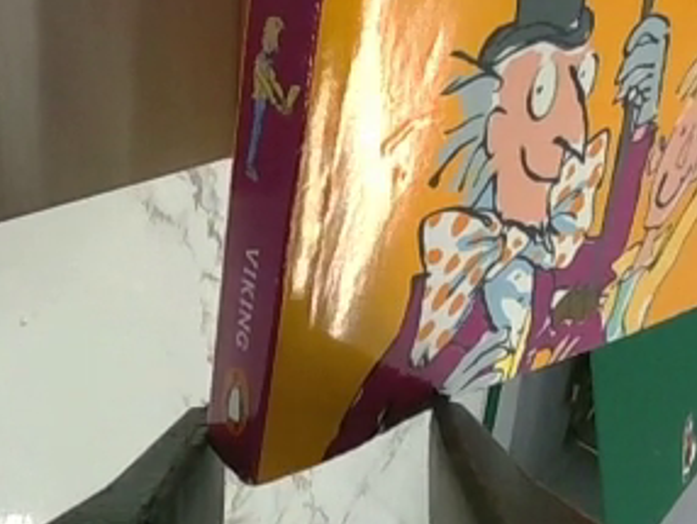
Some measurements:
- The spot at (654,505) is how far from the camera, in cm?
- 48.1 centimetres
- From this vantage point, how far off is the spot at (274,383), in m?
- 0.119 metres
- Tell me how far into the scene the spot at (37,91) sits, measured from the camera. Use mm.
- 116 millimetres
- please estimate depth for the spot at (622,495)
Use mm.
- 445 millimetres
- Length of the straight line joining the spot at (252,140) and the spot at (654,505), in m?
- 0.428 metres
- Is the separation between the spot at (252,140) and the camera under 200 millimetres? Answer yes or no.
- yes
